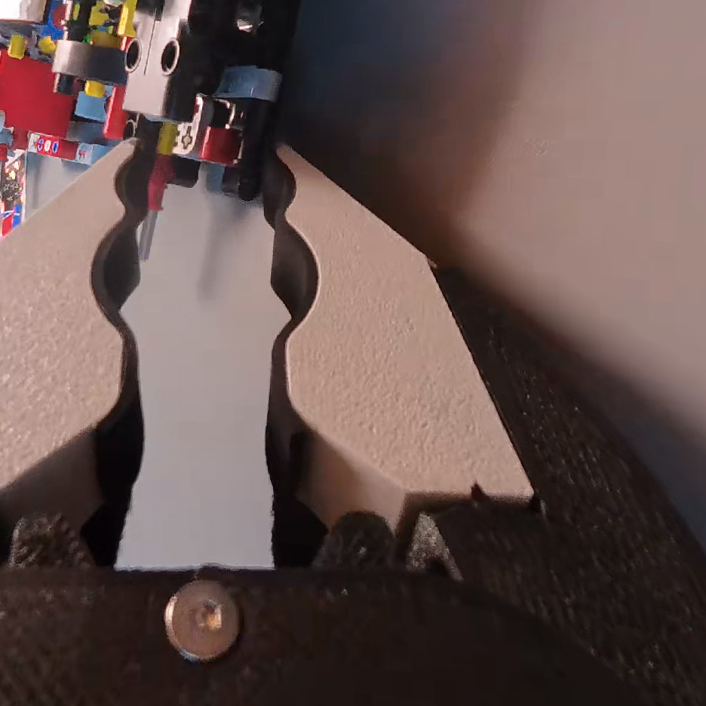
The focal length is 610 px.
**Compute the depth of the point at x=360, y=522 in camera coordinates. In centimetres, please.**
Approx. 6.8 cm

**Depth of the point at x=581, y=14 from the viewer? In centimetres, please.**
Approx. 10.6 cm

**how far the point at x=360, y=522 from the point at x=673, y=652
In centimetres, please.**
Approx. 2.7 cm

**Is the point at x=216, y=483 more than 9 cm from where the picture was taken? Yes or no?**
Yes

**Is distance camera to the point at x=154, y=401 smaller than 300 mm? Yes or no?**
Yes

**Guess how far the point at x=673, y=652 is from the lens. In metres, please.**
Approx. 0.067 m

